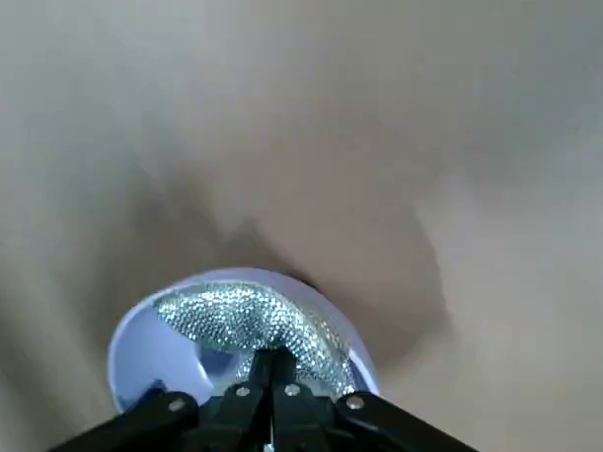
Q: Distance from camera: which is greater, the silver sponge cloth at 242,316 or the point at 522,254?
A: The point at 522,254.
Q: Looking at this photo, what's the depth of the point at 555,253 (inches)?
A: 6.9 in.
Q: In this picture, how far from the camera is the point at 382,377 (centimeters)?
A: 22.6 cm.
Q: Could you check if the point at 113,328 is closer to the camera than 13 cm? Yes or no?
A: No.
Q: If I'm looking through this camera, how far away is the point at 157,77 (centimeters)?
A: 18.5 cm.
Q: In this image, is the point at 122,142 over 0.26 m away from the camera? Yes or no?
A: No.
